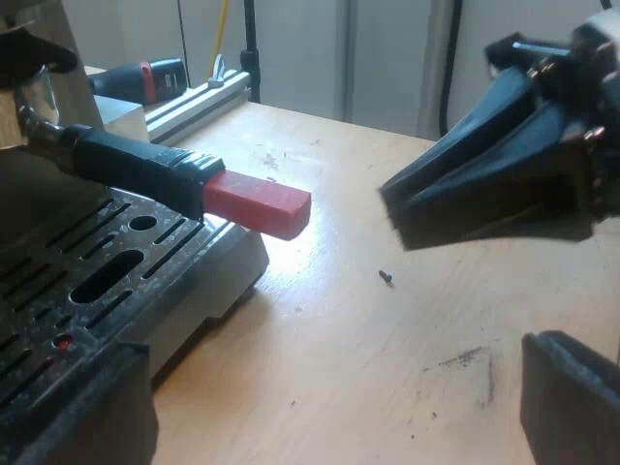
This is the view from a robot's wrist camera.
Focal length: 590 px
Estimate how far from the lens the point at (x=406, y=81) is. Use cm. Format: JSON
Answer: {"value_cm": 127.5}
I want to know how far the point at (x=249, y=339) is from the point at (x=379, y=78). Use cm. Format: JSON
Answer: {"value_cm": 100.8}
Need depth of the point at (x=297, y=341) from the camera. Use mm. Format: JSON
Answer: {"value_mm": 401}
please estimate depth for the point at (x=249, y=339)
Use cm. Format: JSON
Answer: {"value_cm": 40.1}
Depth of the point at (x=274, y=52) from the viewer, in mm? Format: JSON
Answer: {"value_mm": 1338}
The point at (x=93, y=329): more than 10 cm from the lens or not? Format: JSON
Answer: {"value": true}
